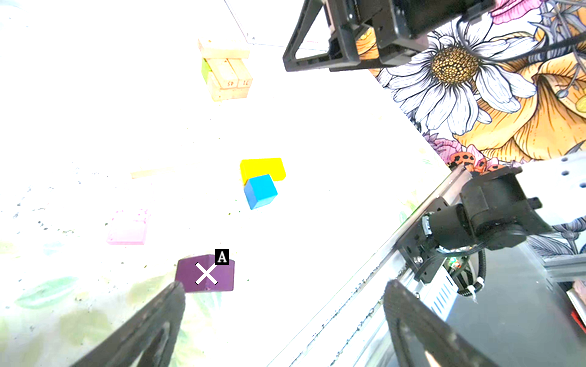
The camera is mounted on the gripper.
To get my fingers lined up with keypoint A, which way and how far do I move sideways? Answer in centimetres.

left 7.2 cm

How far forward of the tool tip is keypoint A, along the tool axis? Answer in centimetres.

7.2 cm

